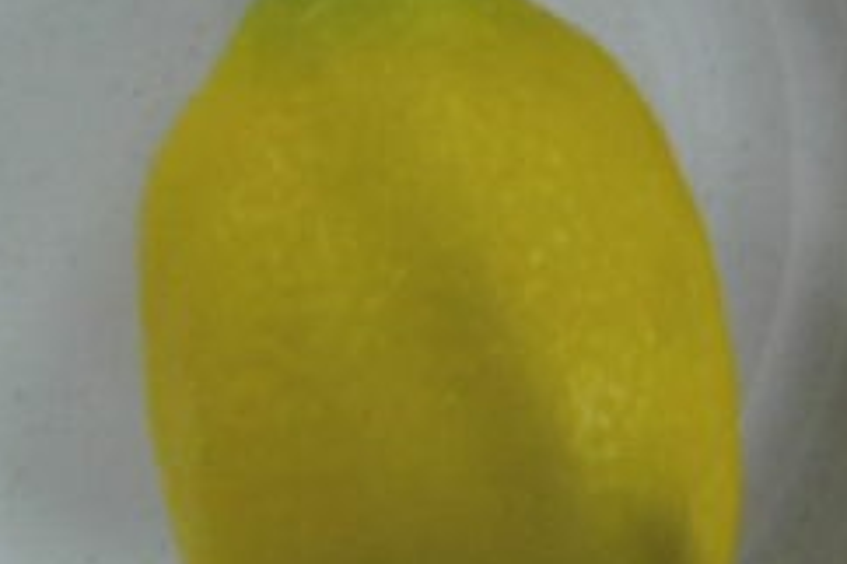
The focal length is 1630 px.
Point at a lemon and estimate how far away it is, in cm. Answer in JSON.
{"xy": [442, 369], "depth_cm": 15.0}
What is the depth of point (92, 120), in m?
0.206
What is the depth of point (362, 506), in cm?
15.1
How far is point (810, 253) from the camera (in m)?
0.213
